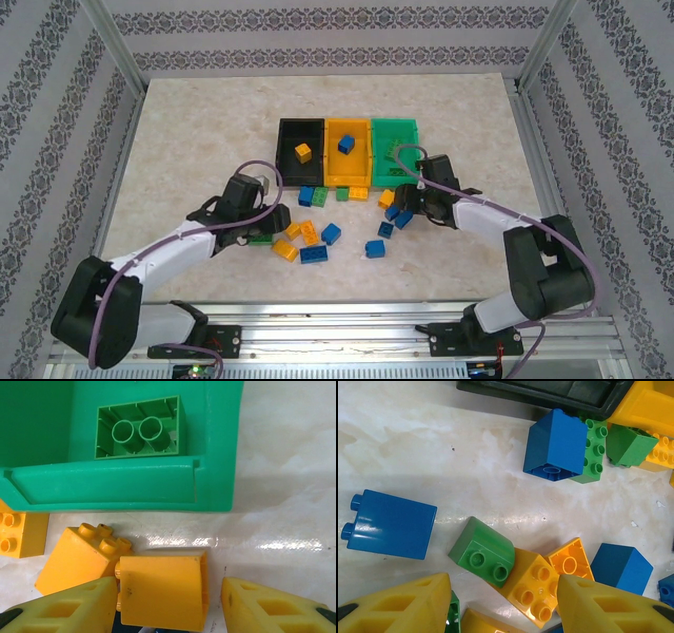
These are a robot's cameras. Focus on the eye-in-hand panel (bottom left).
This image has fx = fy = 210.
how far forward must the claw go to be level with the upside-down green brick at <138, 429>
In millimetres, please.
I'd say 49 millimetres.

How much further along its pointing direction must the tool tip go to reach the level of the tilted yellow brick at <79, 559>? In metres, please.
Approximately 0.015 metres.

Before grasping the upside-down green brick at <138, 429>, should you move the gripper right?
No.

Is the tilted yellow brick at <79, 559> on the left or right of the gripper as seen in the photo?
That's left.

